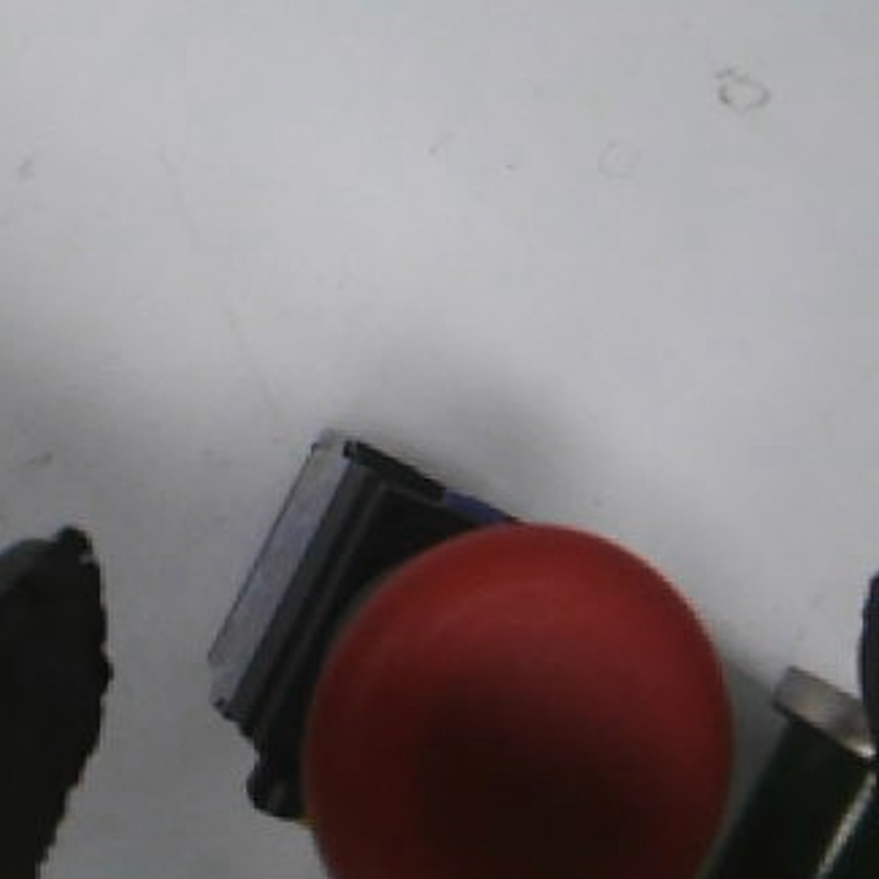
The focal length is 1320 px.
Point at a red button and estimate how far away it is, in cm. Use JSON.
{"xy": [517, 753], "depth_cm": 11.4}
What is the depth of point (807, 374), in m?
0.209
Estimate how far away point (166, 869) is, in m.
0.177
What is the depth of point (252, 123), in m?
0.184
